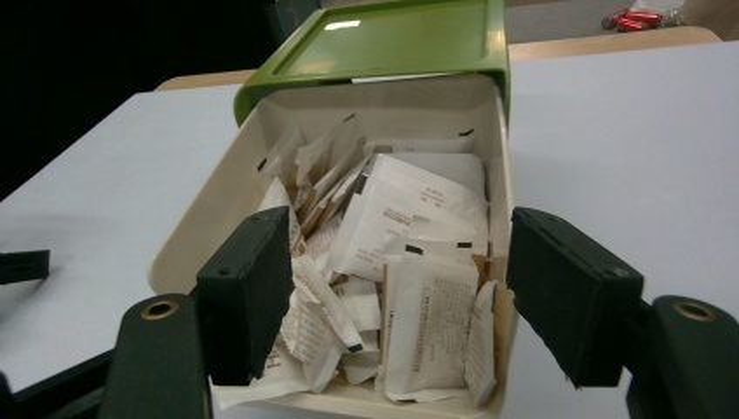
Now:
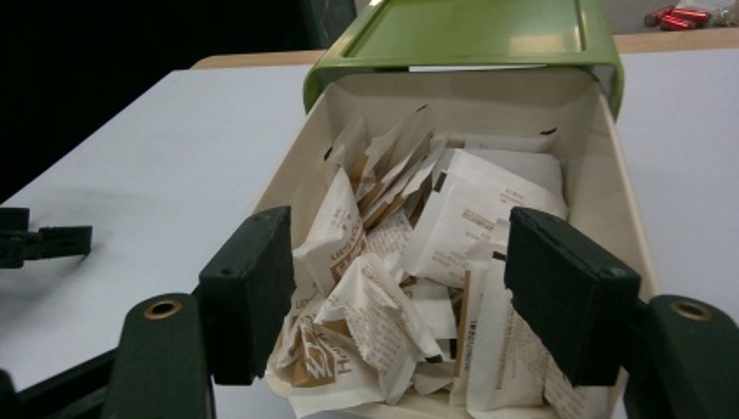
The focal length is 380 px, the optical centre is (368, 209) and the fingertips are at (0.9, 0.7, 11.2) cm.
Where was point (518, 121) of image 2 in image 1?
[438, 124]
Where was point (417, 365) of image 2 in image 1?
[345, 357]
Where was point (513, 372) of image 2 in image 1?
[431, 356]
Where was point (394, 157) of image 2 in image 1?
[330, 165]
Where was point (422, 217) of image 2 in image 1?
[345, 218]
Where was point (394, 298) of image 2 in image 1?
[317, 294]
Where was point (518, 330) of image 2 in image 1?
[435, 317]
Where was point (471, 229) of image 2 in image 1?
[392, 226]
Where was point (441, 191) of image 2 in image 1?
[363, 193]
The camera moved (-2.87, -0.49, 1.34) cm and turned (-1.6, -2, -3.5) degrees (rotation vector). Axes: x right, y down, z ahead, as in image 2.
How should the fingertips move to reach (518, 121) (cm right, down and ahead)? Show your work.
In image 1: (438, 124)
Lens distortion: small
Corrected for the turn = (438, 124) rotated by (1.6, 2, 3.5) degrees = (458, 117)
Parallax in x = 458 − 518 = -60 px
Pixels from centre = 458 − 368 = 90 px
Depth = (focal length × move right − pixels from centre × move ahead) ÷ parallax = (380 × (-2.87) − 90 × 1.34) ÷ (-60) = (-1090.6 − 120.6) ÷ (-60) = -1211.2 ÷ (-60) = 20.2 cm
Right of the camera = (x − centre x) × depth ÷ focal length = (518 − 368) × 20.2 ÷ 380 = 8.0 cm
Down from the camera = (y − centre y) × depth ÷ focal length = (121 − 209) × 20.2 ÷ 380 = -4.7 cm
Offset = (right, down, depth) − fingertips = (8.0, -4.7, 20.2) − (0.9, 0.7, 11.2) = (7.1, -5.4, 9.0) cm
Would the fingertips close on that exact spot? no
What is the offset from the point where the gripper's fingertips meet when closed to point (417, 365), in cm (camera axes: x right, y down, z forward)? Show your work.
In image 1: (345, 357)
Lens distortion: small
Corrected for the turn = (345, 357) rotated by (1.6, 2, 3.5) degrees = (350, 343)
Parallax in x = 350 − 417 = -67 px
Pixels from centre = 350 − 368 = -18 px
Depth = (focal length × move right − pixels from centre × move ahead) ÷ parallax = (380 × (-2.87) − (-18) × 1.34) ÷ (-67) = (-1090.6 − (-24.12)) ÷ (-67) = -1066.48 ÷ (-67) = 15.9 cm
Right of the camera = (x − centre x) × depth ÷ focal length = (417 − 368) × 15.9 ÷ 380 = 2.1 cm
Down from the camera = (y − centre y) × depth ÷ focal length = (365 − 209) × 15.9 ÷ 380 = 6.5 cm
Offset = (right, down, depth) − fingertips = (2.1, 6.5, 15.9) − (0.9, 0.7, 11.2) = (1.2, 5.8, 4.7) cm
Would the fingertips close on that exact spot? no
